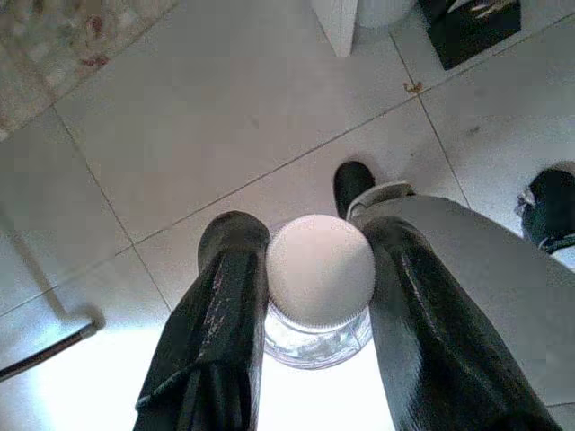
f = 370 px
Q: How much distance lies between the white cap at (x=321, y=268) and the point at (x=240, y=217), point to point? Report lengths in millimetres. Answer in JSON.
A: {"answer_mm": 26}
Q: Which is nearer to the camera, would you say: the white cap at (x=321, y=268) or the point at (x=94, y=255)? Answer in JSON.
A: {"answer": "white cap at (x=321, y=268)"}
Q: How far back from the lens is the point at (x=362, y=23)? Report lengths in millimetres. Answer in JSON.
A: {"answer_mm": 471}
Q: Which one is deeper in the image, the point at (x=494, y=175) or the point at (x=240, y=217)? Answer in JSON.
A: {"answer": "point at (x=494, y=175)"}
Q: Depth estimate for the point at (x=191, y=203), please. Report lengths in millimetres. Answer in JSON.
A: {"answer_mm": 689}
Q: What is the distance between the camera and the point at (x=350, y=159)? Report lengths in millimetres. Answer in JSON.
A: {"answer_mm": 618}
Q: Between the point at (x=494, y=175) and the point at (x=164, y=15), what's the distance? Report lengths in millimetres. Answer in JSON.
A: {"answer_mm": 621}
